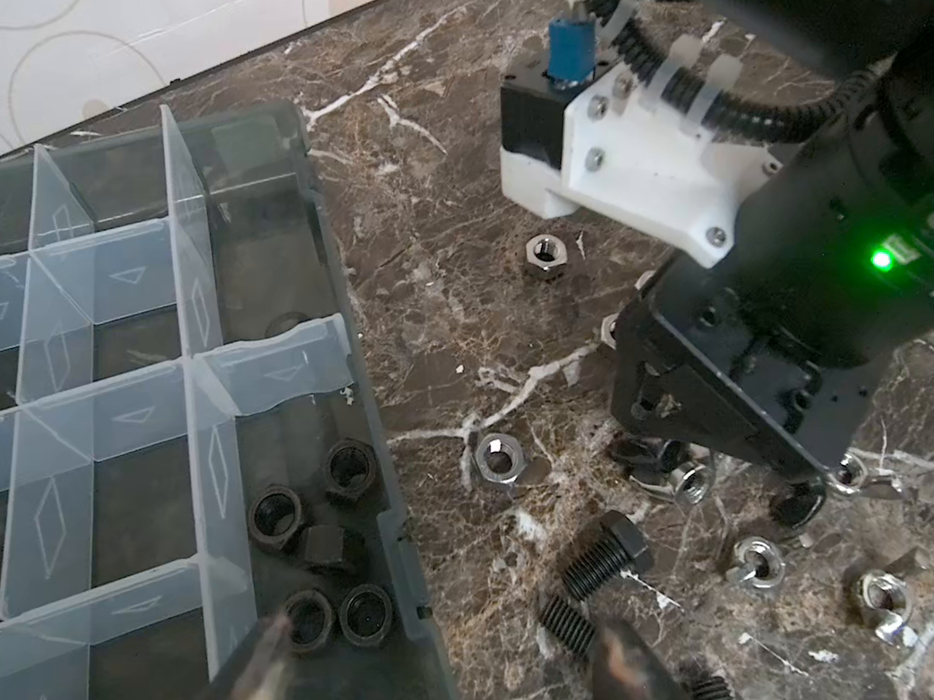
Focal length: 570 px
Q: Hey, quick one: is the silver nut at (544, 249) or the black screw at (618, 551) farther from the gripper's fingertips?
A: silver nut
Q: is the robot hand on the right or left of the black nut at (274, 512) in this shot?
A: right
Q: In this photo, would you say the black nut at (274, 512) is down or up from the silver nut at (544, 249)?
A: down
